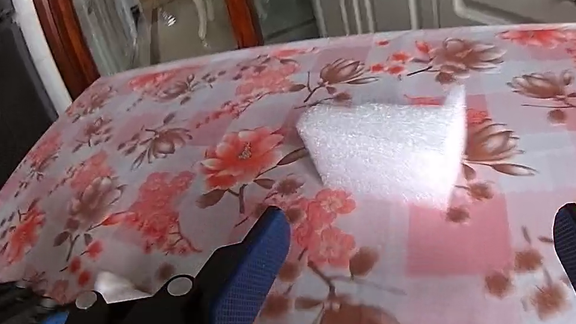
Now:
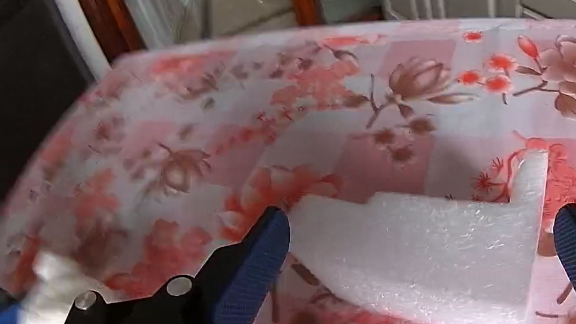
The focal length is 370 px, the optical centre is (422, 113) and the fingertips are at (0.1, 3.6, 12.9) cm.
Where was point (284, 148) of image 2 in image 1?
[246, 119]
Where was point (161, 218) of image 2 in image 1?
[153, 172]
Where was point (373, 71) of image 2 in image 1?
[309, 69]
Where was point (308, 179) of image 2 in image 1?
[264, 133]
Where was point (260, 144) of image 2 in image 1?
[228, 119]
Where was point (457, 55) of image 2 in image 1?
[370, 55]
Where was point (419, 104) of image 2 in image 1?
[340, 85]
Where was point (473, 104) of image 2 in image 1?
[378, 82]
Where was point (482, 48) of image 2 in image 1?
[388, 49]
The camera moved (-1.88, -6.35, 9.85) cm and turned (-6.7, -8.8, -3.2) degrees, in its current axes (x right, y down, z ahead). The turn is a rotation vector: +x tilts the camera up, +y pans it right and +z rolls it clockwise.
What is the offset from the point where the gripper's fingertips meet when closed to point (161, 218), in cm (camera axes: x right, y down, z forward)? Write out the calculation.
Same point in image 1: (153, 172)
Lens distortion: too large to triangulate
Depth by eye ≈ 19.6 cm
Right of the camera ≈ -17.6 cm
Down from the camera ≈ 7.1 cm
Offset = (right, down, depth) − fingertips = (-17.6, 7.1, 19.6) − (0.1, 3.6, 12.9) = (-17.7, 3.5, 6.7) cm
Between the fingers? no
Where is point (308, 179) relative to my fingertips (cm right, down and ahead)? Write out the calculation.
Same point in image 1: (264, 133)
Lens distortion: small
With the camera's turn undone = (264, 133) rotated by (6.7, 8.8, 3.2) degrees = (328, 83)
Disparity in y = 83 − 179 = -96 px
Pixels from centre = 83 − 113 = -30 px
Depth = (focal length × move down − pixels from centre × move ahead) ÷ disparity = (370 × (-6.35) − (-30) × 9.85) ÷ (-96) = (-2349.5 − (-295.5)) ÷ (-96) = -2054 ÷ (-96) = 21.4 cm
Right of the camera ≈ -6.9 cm
Down from the camera ≈ 4.0 cm
Offset = (right, down, depth) − fingertips = (-6.9, 4.0, 21.4) − (0.1, 3.6, 12.9) = (-7.0, 0.4, 8.5) cm
Between the fingers? no
